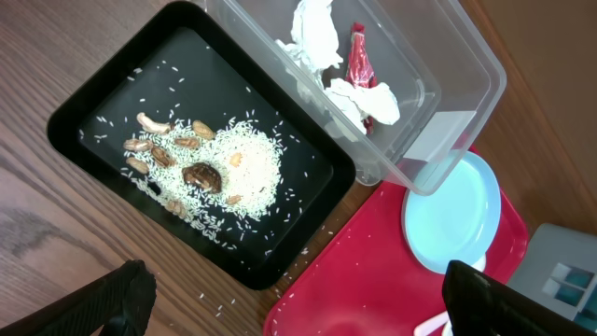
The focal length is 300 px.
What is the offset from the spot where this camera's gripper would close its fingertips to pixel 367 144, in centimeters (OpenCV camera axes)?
(6.7, -5.7, 19.5)

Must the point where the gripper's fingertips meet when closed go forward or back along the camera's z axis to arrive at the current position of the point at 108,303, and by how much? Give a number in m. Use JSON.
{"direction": "back", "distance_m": 0.021}

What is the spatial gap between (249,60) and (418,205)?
30.6 cm

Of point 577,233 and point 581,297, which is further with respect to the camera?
point 577,233

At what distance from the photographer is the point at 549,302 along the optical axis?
1.494 feet

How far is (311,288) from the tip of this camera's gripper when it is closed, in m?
0.321

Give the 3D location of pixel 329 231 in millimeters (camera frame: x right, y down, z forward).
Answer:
(40, 83, 399)

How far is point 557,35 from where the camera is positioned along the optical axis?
0.526 metres

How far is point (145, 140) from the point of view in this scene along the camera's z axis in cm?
31.4

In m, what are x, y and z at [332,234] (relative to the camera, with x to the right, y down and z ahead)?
(0.044, 0.087, 0.400)

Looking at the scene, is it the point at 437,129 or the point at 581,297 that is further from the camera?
the point at 581,297

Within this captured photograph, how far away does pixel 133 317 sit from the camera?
85mm

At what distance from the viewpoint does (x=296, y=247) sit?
0.356 meters

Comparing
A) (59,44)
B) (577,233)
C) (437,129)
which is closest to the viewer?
(59,44)

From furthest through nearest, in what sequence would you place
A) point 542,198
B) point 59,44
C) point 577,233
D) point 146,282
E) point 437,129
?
point 542,198
point 577,233
point 437,129
point 59,44
point 146,282

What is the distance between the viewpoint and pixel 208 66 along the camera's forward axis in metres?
0.331

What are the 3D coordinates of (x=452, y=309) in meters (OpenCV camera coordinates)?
(0.046, 0.042, 0.090)

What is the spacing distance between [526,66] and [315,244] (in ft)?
1.526

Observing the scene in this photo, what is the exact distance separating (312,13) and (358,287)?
351mm

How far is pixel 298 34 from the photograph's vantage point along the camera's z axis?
343mm

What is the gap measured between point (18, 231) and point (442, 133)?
1.515 feet

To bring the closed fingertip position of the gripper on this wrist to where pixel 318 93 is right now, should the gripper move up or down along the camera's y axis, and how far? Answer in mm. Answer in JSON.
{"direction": "up", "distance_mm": 101}

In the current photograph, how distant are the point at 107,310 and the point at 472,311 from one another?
0.093 metres

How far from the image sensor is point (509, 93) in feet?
1.628

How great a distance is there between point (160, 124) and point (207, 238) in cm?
13.5

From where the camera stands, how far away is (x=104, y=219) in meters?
0.310

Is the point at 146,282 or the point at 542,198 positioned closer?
the point at 146,282
